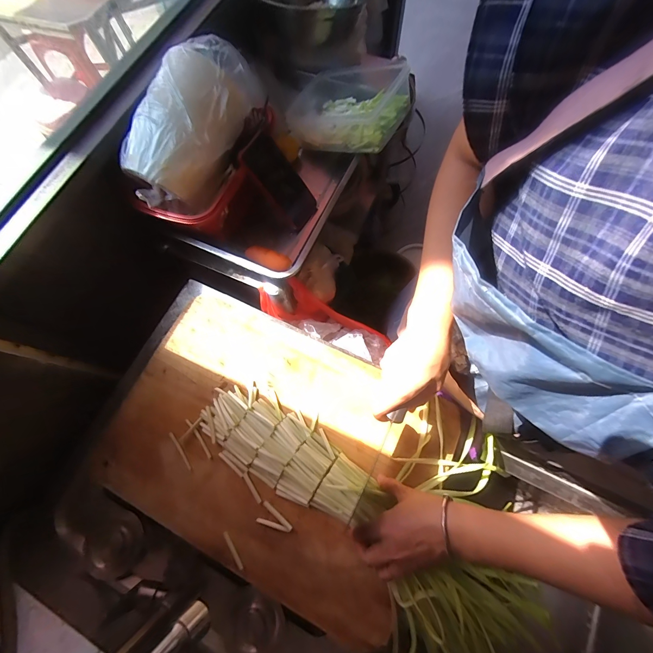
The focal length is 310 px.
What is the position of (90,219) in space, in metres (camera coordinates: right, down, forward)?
(-0.366, -0.167, 0.476)

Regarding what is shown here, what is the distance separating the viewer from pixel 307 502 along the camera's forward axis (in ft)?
1.372

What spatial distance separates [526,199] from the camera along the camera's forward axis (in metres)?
0.205

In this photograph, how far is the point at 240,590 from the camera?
42.6 centimetres

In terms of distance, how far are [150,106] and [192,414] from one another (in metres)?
0.456

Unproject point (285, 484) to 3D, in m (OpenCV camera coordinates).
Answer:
(-0.057, 0.220, 0.427)

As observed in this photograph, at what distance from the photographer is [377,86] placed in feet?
2.269

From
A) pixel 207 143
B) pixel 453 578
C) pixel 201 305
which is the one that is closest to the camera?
pixel 453 578

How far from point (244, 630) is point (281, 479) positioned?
0.194m

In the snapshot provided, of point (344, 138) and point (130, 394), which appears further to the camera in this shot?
point (344, 138)

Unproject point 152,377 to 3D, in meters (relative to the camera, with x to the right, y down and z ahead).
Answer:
(-0.285, 0.084, 0.503)

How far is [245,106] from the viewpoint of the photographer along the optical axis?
1.624 ft

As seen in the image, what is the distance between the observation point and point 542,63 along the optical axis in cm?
16.3

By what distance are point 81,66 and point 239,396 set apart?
6.240ft

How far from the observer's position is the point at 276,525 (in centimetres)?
42.4

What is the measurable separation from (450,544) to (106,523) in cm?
48.9

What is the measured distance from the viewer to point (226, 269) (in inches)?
23.11

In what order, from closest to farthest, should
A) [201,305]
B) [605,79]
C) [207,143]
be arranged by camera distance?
1. [605,79]
2. [207,143]
3. [201,305]

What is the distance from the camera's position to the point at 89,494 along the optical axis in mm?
487

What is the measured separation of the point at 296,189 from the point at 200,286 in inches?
10.41

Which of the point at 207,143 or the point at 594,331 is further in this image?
the point at 207,143

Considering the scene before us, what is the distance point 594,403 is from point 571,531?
17.3 centimetres

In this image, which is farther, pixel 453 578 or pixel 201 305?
pixel 201 305
